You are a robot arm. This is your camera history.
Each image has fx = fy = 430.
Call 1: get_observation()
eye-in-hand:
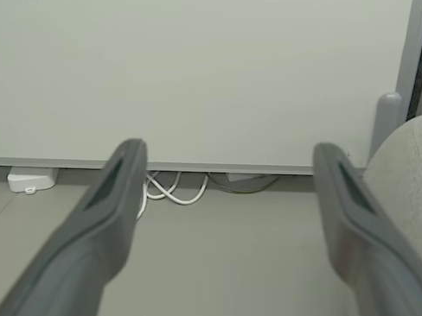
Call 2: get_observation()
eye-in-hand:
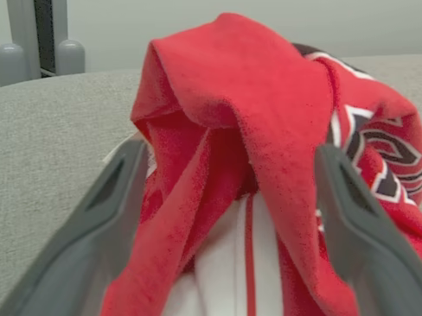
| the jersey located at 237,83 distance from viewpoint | 135 mm. |
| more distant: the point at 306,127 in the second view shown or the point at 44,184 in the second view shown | The point at 44,184 in the second view shown. |
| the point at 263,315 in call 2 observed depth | 147 mm. |
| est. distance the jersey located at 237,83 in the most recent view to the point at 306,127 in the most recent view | 27 mm. |
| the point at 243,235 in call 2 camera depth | 154 mm. |
